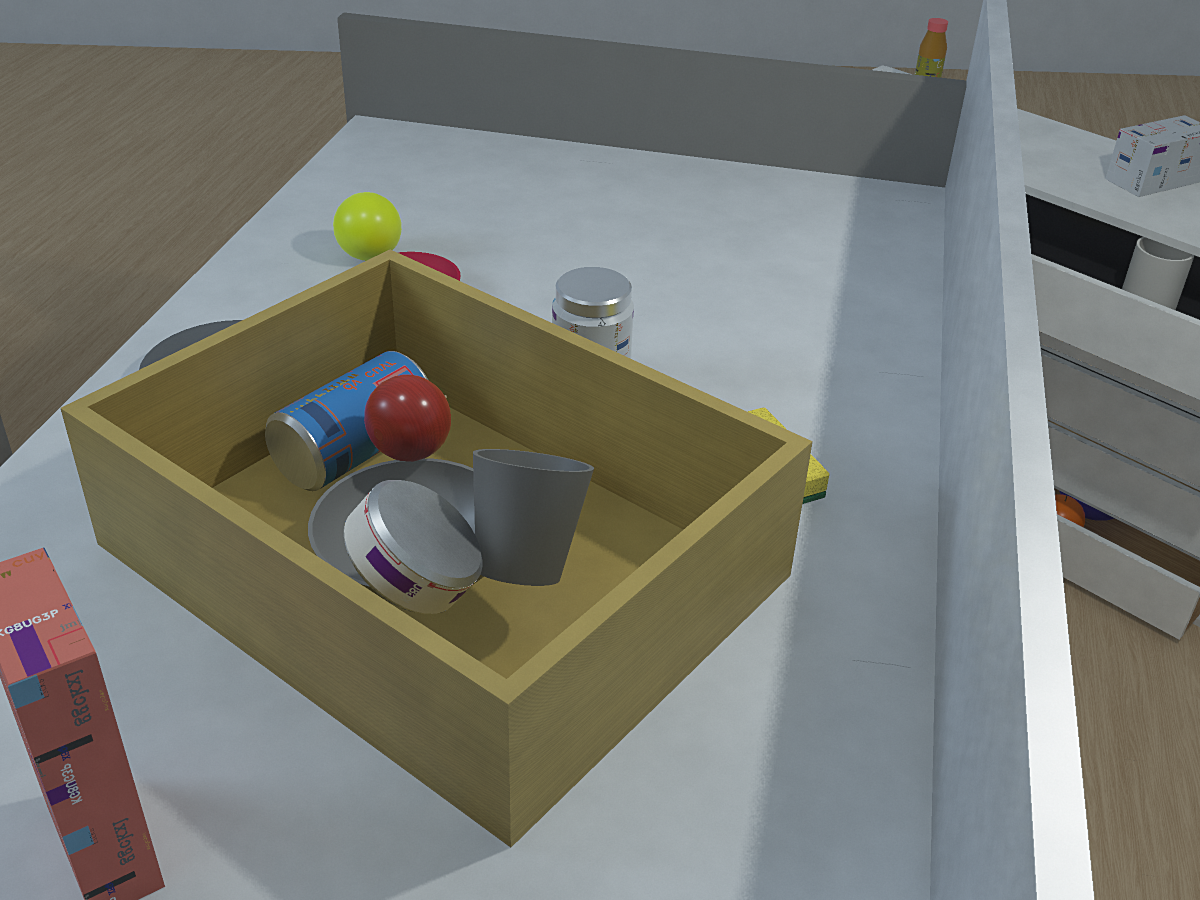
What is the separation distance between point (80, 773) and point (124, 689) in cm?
19.6

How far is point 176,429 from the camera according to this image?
0.91 metres

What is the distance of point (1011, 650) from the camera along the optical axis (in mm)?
578

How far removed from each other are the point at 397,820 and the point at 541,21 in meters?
3.31

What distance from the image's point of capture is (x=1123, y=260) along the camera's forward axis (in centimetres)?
183.5

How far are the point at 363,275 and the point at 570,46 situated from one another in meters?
0.57

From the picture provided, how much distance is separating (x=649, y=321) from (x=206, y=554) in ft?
1.71

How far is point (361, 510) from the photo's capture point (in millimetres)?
759

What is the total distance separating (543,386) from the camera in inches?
38.09

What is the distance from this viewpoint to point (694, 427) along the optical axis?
0.88 meters

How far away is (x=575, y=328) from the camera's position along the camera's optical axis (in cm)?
102.2

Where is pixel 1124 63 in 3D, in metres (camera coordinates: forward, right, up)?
(3.782, 1.570, 1.157)

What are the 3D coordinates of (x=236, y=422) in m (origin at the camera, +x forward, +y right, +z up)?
(0.955, -0.275, 0.021)

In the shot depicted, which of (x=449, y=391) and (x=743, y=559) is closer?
(x=743, y=559)

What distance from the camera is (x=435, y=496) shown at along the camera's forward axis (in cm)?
80.4

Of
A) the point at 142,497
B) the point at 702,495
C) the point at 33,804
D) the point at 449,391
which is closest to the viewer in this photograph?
the point at 33,804
